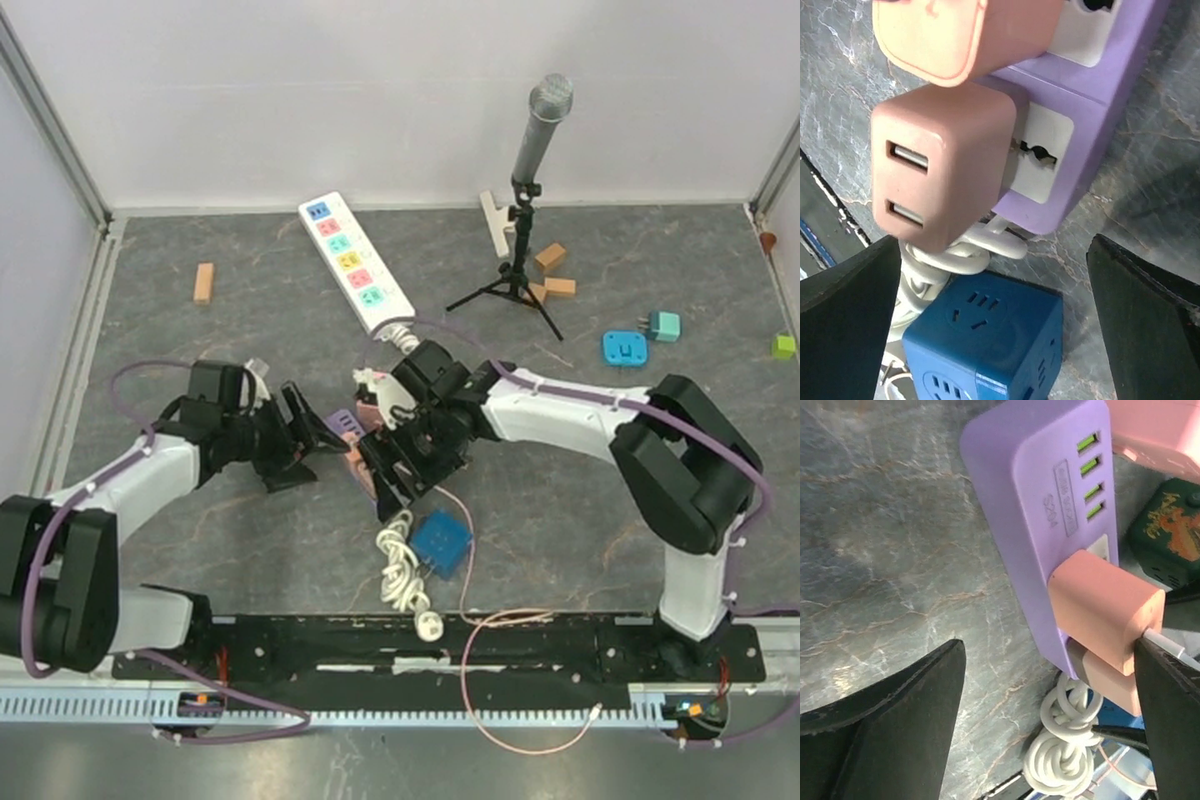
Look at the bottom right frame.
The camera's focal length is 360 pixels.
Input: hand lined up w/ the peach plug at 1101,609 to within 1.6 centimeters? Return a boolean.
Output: false
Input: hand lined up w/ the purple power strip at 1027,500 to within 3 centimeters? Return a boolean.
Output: false
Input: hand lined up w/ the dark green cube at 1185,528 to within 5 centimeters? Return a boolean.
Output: false
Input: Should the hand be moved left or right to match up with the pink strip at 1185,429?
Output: right
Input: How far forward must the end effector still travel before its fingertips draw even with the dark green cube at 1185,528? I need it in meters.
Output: 0.10 meters
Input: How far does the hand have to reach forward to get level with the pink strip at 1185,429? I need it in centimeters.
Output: 5 centimeters
